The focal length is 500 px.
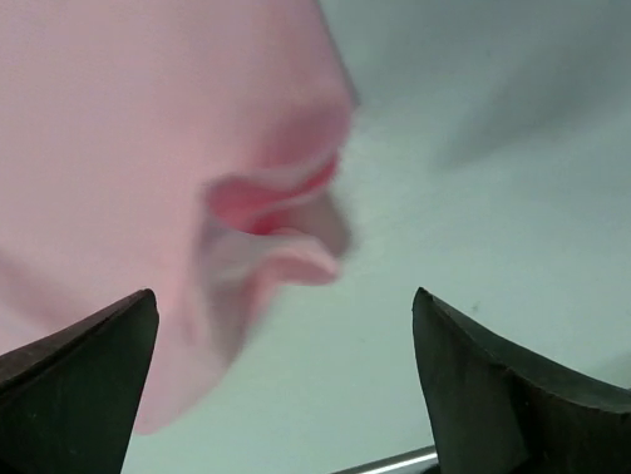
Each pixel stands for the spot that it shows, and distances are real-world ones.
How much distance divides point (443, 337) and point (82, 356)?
0.263 ft

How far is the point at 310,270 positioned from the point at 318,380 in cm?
7.3

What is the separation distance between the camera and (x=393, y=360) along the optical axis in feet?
0.771

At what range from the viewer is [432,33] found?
148mm

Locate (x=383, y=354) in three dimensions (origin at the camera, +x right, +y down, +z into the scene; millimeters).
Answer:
(32, 55, 233)

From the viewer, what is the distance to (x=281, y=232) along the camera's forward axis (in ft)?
0.643

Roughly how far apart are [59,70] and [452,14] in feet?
0.422

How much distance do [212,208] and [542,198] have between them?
0.122m

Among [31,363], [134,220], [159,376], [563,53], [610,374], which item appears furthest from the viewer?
[159,376]

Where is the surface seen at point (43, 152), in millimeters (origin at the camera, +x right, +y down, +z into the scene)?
(-104, -32, 184)

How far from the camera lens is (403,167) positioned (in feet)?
0.575

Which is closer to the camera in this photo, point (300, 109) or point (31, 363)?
point (31, 363)

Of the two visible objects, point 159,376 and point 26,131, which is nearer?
point 26,131

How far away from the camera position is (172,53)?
158mm

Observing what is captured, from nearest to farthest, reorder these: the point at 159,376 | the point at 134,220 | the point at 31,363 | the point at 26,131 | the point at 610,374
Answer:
the point at 31,363, the point at 26,131, the point at 134,220, the point at 610,374, the point at 159,376

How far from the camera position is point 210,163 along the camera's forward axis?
0.181 meters

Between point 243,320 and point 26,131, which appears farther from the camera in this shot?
point 243,320

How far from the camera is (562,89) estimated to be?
0.507 ft

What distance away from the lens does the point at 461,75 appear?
0.155 meters

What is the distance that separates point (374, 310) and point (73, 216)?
0.134m

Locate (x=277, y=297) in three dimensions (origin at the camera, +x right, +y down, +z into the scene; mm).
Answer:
(-17, 27, 218)

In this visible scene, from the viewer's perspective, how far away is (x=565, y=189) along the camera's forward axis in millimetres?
174

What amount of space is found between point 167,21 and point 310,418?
0.208 metres
